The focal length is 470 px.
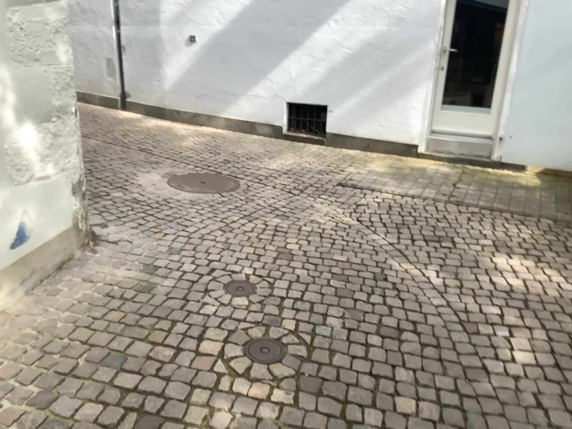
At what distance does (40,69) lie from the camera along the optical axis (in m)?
2.49

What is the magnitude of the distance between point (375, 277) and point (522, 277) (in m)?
1.01

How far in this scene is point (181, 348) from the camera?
225 centimetres

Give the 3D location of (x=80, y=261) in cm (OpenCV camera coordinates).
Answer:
(-127, 29, 299)

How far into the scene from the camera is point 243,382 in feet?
6.76

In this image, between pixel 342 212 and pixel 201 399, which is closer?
pixel 201 399

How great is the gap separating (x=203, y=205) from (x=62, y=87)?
1.74 meters

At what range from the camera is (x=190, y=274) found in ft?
9.66

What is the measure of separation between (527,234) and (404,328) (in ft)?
6.43

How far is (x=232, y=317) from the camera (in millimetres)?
2533

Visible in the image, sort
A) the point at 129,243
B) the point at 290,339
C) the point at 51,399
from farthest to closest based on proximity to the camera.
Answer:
the point at 129,243, the point at 290,339, the point at 51,399

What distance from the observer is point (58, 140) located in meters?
2.71

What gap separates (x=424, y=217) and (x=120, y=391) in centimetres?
308

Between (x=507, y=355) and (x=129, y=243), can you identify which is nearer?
(x=507, y=355)

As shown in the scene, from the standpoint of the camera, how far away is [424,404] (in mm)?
2012

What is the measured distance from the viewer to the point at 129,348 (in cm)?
222

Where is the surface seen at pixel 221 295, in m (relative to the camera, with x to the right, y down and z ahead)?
(-0.35, 0.46, 2.74)

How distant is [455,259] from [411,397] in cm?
164

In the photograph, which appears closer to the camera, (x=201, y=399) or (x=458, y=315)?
(x=201, y=399)

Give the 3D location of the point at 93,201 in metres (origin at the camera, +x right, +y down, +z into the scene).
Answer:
(-1.59, -0.12, 4.02)

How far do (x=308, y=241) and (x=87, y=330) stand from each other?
1.79 m

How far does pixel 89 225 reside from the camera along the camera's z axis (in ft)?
11.4

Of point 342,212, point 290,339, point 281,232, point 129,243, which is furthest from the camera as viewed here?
point 342,212
